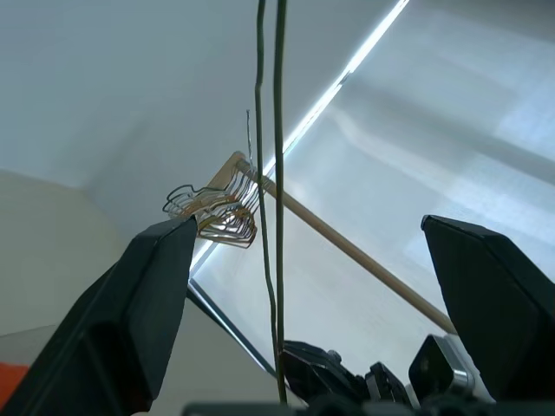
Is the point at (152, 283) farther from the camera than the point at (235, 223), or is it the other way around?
The point at (235, 223).

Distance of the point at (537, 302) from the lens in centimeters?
About 6.3 cm.

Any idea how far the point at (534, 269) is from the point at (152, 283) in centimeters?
About 8.0 cm.

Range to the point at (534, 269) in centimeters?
About 7.0 cm.

